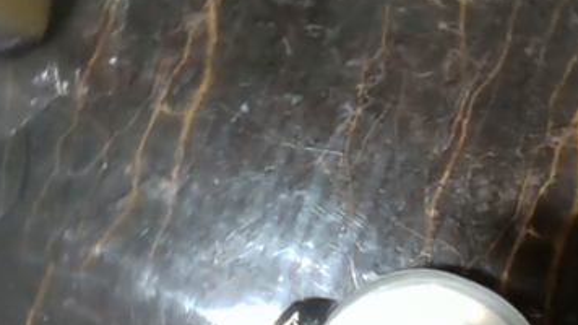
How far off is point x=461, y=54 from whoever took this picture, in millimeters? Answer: around 280 millimeters
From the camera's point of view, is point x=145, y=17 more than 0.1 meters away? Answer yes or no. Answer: yes
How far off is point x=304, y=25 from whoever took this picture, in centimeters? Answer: around 29.0 centimeters
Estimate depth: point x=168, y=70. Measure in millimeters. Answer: around 294 millimeters
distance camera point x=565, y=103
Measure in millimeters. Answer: around 273 millimeters
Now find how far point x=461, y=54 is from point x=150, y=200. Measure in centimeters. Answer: around 13.2 centimeters
